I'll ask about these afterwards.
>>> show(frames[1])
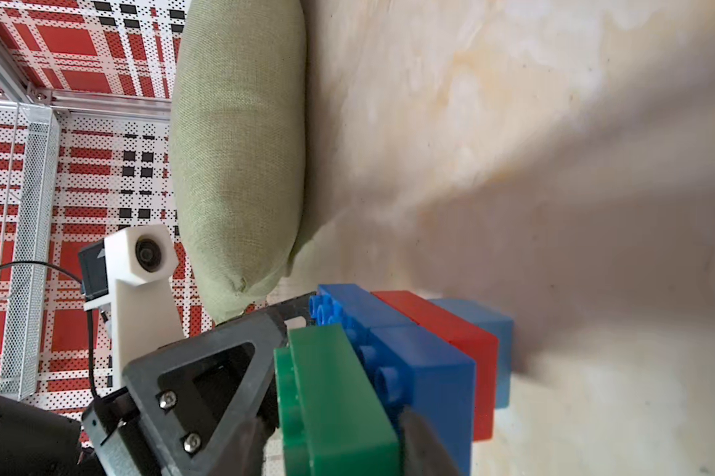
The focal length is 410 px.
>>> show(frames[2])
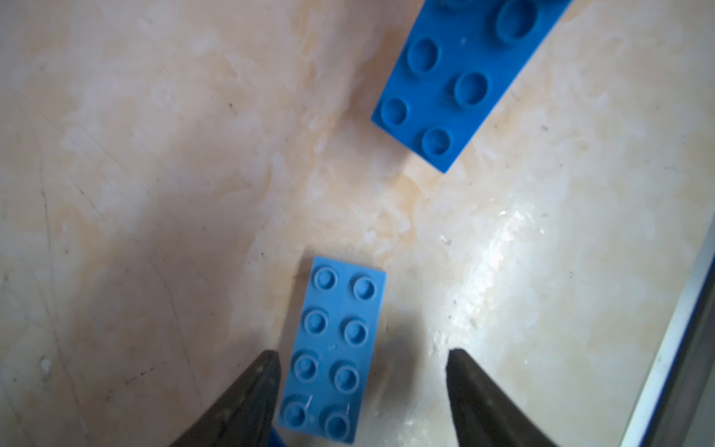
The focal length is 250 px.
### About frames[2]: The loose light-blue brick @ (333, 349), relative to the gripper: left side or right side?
Left

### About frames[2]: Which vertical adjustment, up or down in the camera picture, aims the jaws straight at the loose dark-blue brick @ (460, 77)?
Up

